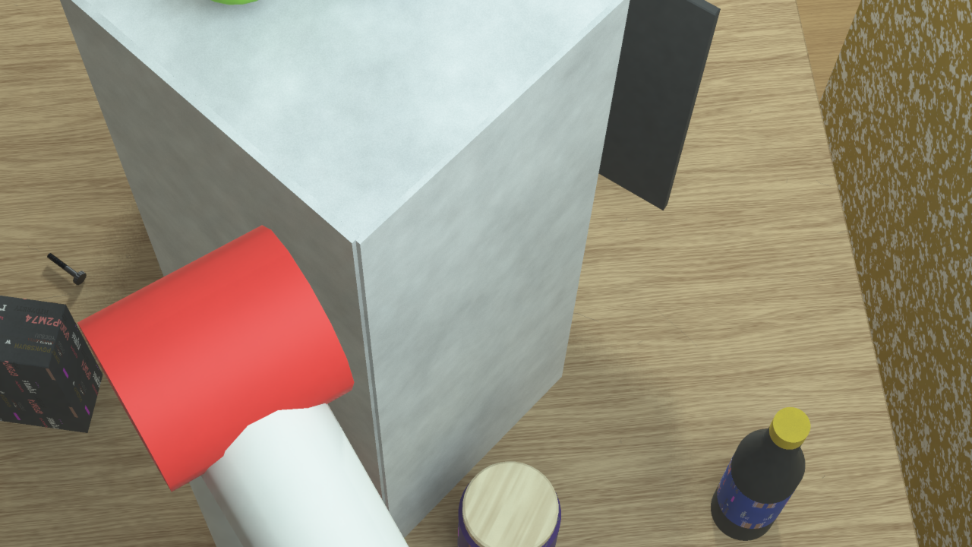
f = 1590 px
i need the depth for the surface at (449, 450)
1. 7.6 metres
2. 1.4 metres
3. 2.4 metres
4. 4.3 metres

2.

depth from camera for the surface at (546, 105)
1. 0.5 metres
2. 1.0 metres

2.

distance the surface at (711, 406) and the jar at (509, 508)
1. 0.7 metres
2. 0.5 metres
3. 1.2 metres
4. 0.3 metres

4.

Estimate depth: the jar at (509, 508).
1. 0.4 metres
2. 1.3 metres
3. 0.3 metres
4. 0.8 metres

2.

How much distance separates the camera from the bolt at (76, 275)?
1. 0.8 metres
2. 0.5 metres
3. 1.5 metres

3.

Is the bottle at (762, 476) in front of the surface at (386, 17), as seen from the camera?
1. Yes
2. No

2.

